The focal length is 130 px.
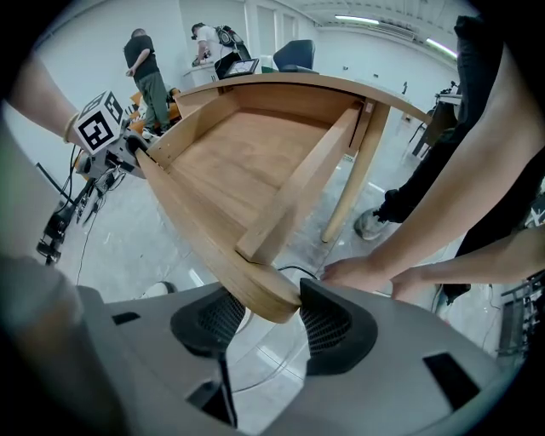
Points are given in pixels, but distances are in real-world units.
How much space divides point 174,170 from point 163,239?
1.364 feet

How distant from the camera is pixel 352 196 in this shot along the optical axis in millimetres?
292

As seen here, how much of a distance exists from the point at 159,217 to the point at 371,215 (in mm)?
991

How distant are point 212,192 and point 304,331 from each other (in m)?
0.440

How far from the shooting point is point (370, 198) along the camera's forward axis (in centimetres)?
55.7

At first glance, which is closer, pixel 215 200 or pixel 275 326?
pixel 215 200

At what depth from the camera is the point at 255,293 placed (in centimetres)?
7.0

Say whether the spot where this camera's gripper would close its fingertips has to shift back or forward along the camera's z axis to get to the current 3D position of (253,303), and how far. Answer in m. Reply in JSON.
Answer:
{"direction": "back", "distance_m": 0.038}

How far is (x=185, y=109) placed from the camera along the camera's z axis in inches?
15.60

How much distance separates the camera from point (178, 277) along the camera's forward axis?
15.66 inches

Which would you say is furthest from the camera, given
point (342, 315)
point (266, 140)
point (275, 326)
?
point (275, 326)

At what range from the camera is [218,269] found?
78mm

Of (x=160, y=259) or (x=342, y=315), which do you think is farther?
(x=160, y=259)

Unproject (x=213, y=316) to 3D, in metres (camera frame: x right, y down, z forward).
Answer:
(-0.038, 0.065, 0.066)

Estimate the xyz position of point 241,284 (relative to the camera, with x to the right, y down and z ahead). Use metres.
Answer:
(-0.019, 0.043, 0.073)

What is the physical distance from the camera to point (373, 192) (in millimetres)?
581

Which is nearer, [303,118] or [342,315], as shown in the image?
[342,315]

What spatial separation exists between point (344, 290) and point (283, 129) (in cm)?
28.0

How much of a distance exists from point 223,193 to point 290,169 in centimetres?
10.9

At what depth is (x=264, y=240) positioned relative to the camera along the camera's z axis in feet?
0.306

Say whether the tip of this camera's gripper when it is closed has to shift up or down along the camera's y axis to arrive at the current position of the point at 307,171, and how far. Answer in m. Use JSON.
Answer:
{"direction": "up", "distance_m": 0.093}

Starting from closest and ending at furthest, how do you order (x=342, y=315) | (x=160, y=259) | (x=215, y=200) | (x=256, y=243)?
(x=342, y=315)
(x=256, y=243)
(x=215, y=200)
(x=160, y=259)

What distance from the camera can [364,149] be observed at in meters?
0.203

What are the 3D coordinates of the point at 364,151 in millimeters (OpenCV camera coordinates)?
(183, -129, 205)

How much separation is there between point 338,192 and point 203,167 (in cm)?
57.0

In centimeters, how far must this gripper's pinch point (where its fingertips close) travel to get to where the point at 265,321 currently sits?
34.6

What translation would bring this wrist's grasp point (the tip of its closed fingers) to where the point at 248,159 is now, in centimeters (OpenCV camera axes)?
(-3.5, -15.2, 10.4)
